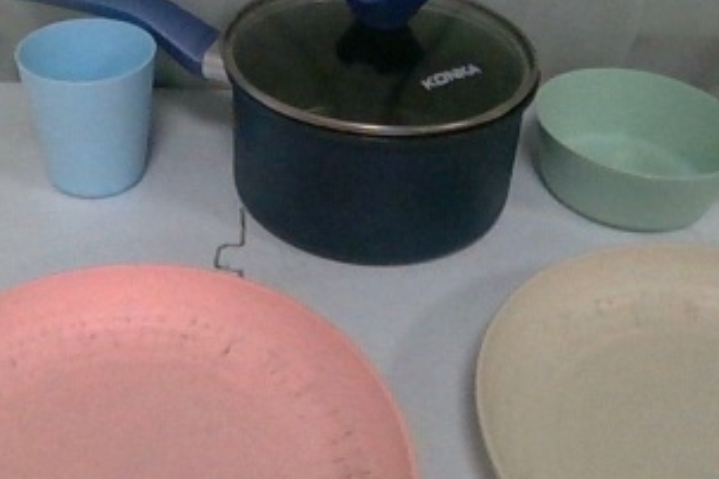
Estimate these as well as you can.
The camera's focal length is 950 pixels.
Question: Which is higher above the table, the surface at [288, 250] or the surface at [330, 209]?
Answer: The surface at [330, 209]

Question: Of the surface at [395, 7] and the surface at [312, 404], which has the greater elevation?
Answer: The surface at [395, 7]

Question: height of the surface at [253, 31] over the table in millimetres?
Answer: 94 millimeters

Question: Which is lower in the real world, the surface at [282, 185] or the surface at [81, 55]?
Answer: The surface at [282, 185]

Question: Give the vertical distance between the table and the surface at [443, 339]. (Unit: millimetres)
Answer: 0 millimeters

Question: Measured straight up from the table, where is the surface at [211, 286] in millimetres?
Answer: 28 millimeters

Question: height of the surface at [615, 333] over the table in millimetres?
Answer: 15 millimeters

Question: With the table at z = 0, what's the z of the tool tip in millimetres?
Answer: 270 millimeters

